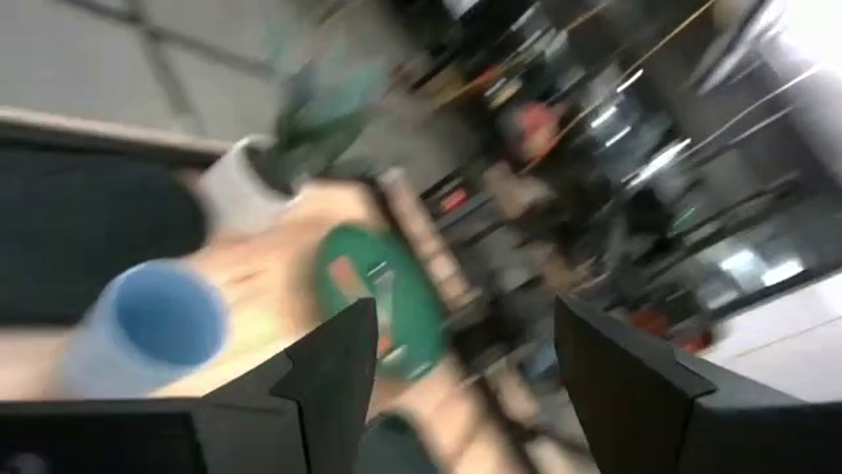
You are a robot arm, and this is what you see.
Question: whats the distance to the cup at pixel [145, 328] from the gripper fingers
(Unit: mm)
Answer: 280 mm.

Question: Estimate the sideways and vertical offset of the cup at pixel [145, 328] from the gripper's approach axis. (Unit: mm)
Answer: 206 mm left, then 102 mm down.

